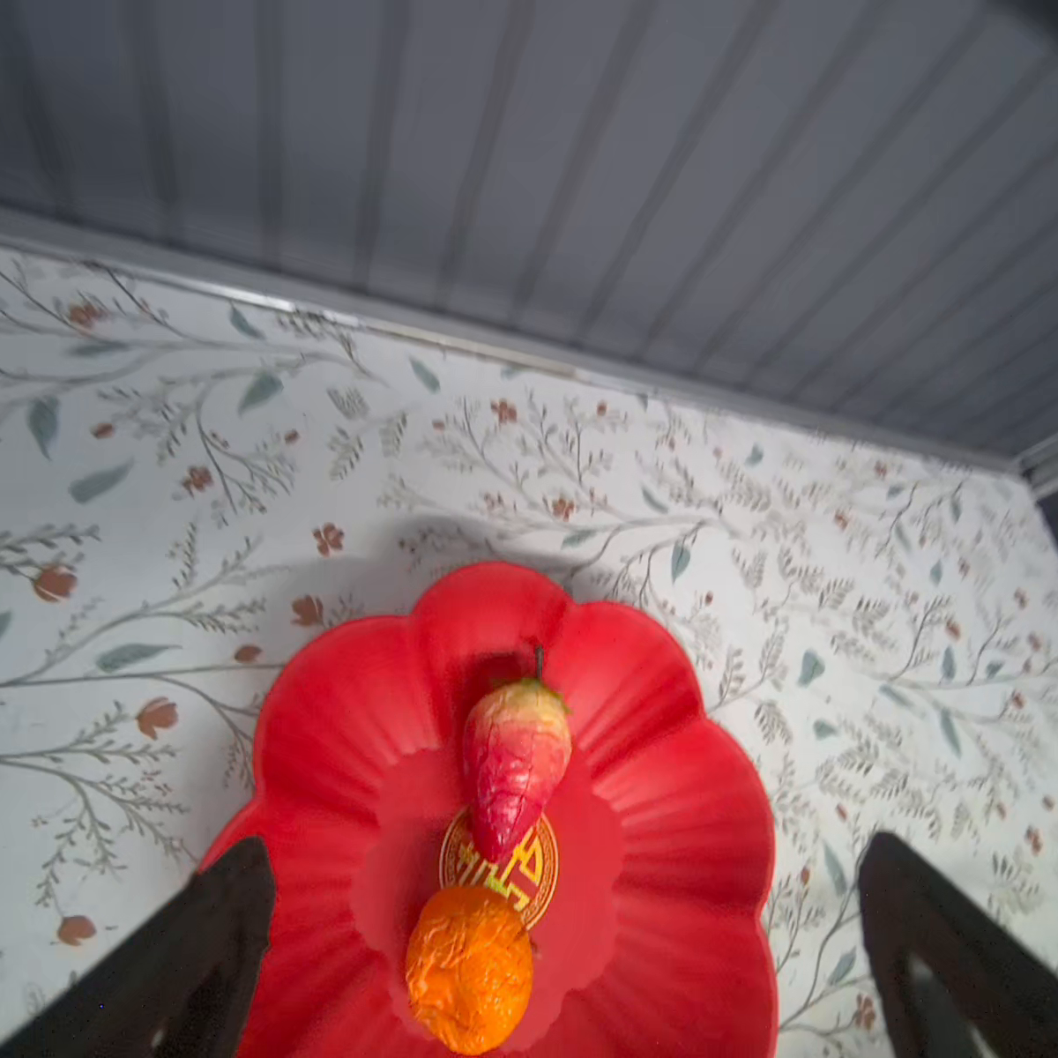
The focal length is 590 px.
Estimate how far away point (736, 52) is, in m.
0.32
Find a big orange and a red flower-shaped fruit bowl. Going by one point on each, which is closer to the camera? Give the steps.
Big orange: at (472, 953), depth ≈ 22.7 cm
Red flower-shaped fruit bowl: at (643, 883), depth ≈ 30.4 cm
Comparison: 22.7 < 30.4
Closer: big orange
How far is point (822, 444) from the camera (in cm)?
53.8
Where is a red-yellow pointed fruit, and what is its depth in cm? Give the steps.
Pixel: (519, 721)
Edges: (464, 774), (566, 765)
Apparent span = sqrt((566 - 464)^2 + (774 - 765)^2) = 102 px
True span ≈ 4.7 cm
Distance = focal length * true span / apparent span = 590 * 4.7 / 102 = 27.2 cm
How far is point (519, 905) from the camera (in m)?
0.28
